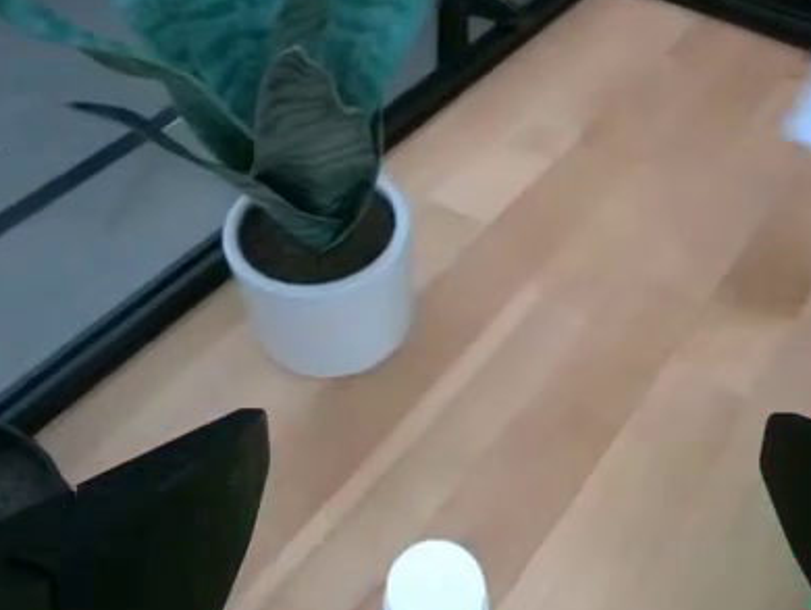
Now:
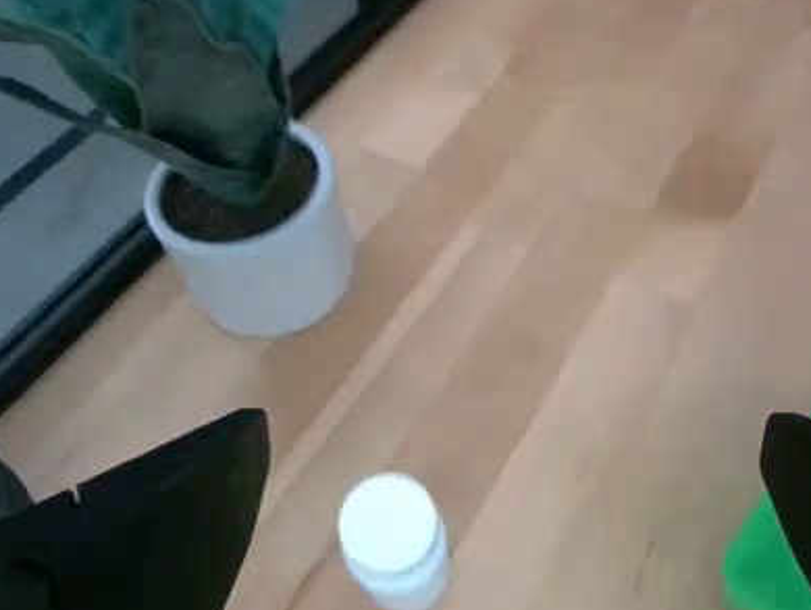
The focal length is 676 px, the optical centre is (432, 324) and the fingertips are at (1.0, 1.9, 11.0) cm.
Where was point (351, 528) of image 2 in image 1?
[398, 590]
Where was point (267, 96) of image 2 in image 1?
[367, 154]
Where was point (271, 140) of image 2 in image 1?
[358, 191]
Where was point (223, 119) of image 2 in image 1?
[322, 170]
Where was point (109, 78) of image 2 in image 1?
[221, 118]
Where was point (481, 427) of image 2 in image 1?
[526, 497]
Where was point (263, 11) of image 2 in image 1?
[374, 73]
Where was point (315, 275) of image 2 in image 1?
[378, 325]
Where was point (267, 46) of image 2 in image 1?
[372, 105]
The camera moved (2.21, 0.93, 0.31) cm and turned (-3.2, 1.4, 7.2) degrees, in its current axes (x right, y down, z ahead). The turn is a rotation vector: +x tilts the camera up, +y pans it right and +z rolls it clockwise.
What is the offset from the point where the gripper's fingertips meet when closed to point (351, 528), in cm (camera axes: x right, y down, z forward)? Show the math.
Same point in image 1: (398, 590)
Lens distortion: small
With the camera's turn undone = (398, 590) rotated by (3.2, -1.4, -7.2) degrees = (413, 551)
Disparity in x = 413 - 351 = 62 px
Pixels from centre = 413 - 432 = -19 px
Depth = (focal length × move right - pixels from centre × move ahead) / disparity = (676 × 2.21 - (-19) × 0.31) / 62 = (1493.96 - (-5.89)) / 62 = 1499.85 / 62 = 24.2 cm
Right of the camera = (x - centre x) × depth / focal length = (351 - 432) × 24.2 / 676 = -2.9 cm
Down from the camera = (y - centre y) × depth / focal length = (528 - 324) × 24.2 / 676 = 7.3 cm
Offset = (right, down, depth) - fingertips = (-2.9, 7.3, 24.2) - (1.0, 1.9, 11.0) = (-3.9, 5.4, 13.2) cm
Between the fingers? no
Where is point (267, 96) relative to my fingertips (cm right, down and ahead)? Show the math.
Same point in image 1: (367, 154)
Lens distortion: small
With the camera's turn undone = (367, 154) rotated by (3.2, -1.4, -7.2) degrees = (326, 124)
Disparity in x = 326 - 267 = 59 px
Pixels from centre = 326 - 432 = -106 px
Depth = (focal length × move right - pixels from centre × move ahead) / disparity = (676 × 2.21 - (-106) × 0.31) / 59 = (1493.96 - (-32.86)) / 59 = 1526.82 / 59 = 25.9 cm
Right of the camera = (x - centre x) × depth / focal length = (267 - 432) × 25.9 / 676 = -6.3 cm
Down from the camera = (y - centre y) × depth / focal length = (96 - 324) × 25.9 / 676 = -8.7 cm
Offset = (right, down, depth) - fingertips = (-6.3, -8.7, 25.9) - (1.0, 1.9, 11.0) = (-7.3, -10.6, 14.9) cm
Between the fingers? no
